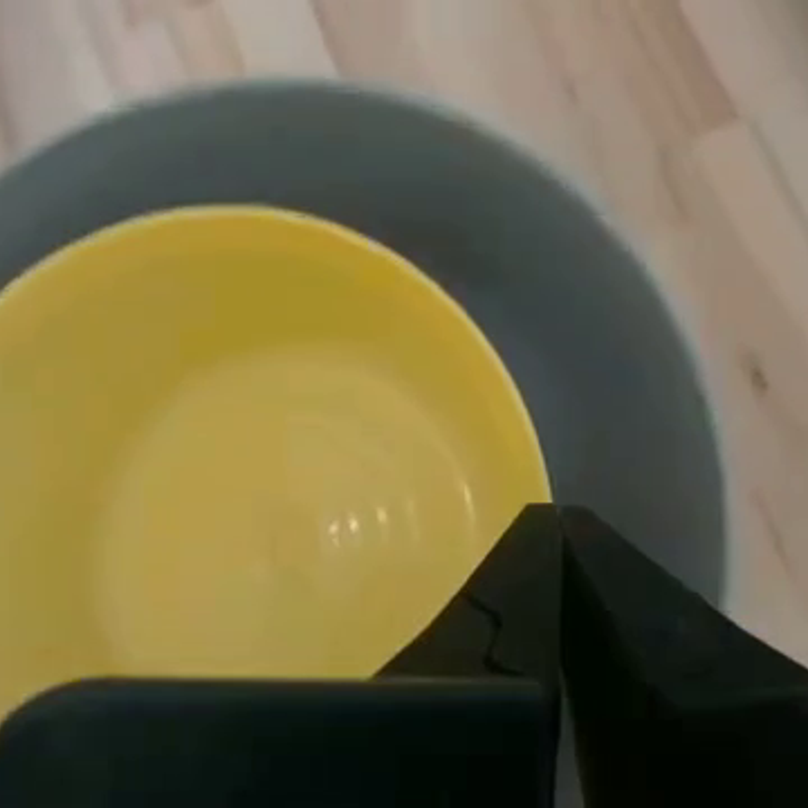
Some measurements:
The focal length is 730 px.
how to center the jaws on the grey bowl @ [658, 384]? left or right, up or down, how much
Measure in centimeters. right: 2.2, up: 0.9
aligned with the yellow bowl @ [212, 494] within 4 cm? no
